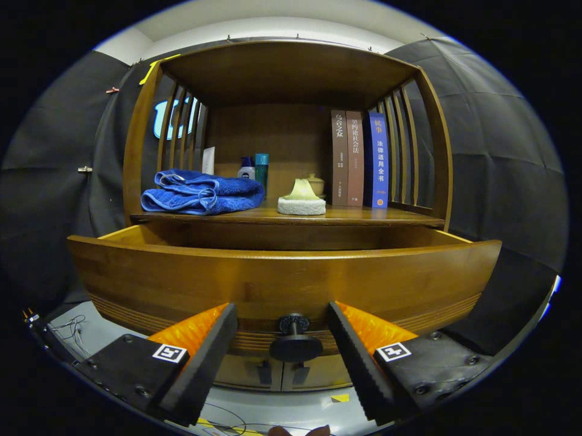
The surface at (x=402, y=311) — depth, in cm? about 14.3 centimeters
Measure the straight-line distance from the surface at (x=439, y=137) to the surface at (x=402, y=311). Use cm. about 33.4 centimeters
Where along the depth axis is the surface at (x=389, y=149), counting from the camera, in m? about 0.448 meters
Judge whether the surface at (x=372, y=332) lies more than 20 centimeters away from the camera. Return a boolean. false
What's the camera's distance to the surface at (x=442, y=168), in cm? about 26.3 centimeters
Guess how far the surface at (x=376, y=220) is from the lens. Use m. about 0.266 meters
